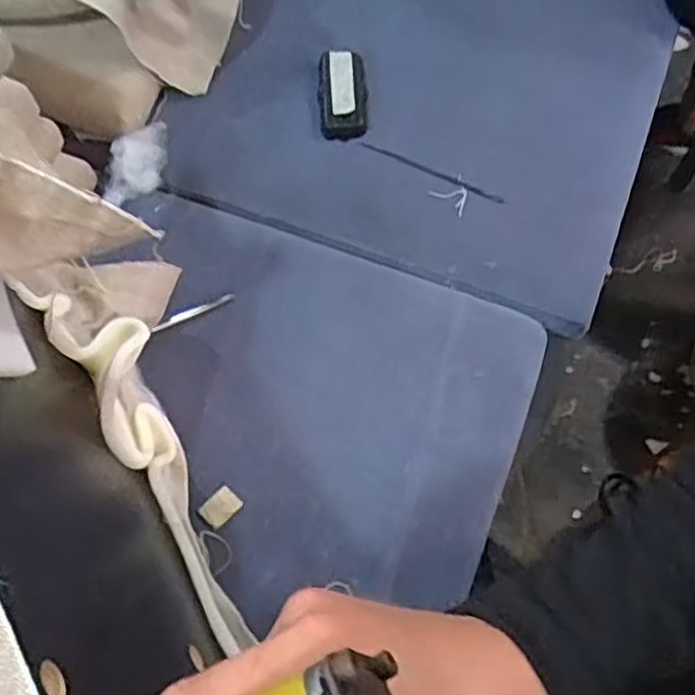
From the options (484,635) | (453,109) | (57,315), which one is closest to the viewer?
(484,635)

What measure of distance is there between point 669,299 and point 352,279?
102.2 centimetres

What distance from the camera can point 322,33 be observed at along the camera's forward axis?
3.049 feet

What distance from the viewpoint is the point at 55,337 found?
0.605 metres

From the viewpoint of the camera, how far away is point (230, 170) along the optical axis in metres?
0.834

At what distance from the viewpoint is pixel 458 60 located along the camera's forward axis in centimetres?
97.9

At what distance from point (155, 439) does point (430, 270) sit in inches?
12.91

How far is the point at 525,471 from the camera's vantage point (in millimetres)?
1450

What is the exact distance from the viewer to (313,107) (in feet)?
2.814

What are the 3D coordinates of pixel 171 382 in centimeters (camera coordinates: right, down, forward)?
(-17.5, 3.5, 75.1)

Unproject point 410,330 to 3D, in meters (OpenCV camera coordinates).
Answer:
(0.064, -0.017, 0.770)

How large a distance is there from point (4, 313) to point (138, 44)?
1.401ft

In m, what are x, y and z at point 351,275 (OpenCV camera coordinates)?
(0.004, -0.077, 0.799)

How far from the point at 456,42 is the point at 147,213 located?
0.449 m

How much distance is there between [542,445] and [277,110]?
895 millimetres

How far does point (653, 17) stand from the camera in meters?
0.842

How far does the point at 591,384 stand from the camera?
1.509m

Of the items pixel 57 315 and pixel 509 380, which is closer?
pixel 57 315

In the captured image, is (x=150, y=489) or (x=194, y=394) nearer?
(x=150, y=489)

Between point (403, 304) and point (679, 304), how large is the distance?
1.016 m

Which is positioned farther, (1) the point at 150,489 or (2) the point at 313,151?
(2) the point at 313,151

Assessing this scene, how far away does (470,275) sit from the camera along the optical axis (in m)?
0.784

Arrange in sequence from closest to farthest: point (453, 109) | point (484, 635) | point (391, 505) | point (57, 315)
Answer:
point (484, 635) < point (57, 315) < point (391, 505) < point (453, 109)
